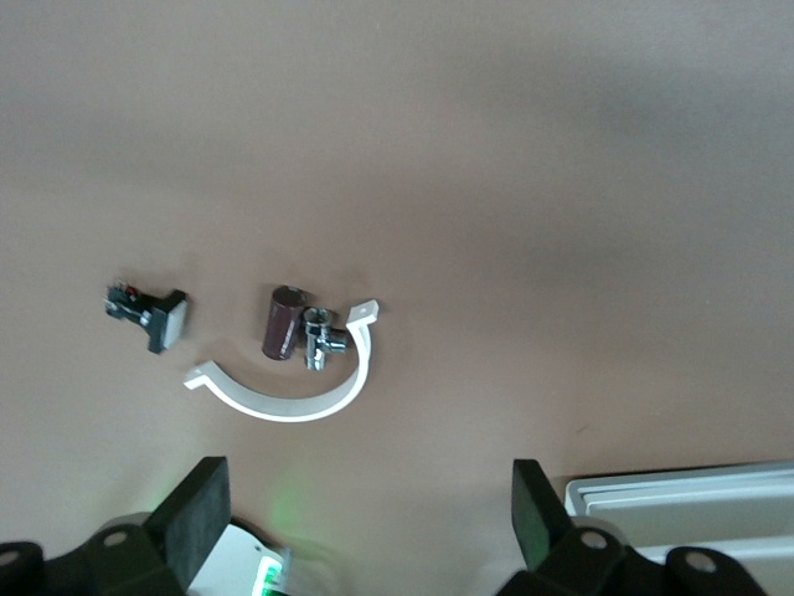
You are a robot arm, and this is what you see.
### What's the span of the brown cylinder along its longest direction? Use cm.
6 centimeters

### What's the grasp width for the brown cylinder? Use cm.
3 centimeters

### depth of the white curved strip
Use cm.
44 centimeters

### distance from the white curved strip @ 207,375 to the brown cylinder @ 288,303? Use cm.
12 centimeters

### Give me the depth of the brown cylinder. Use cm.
40 centimeters

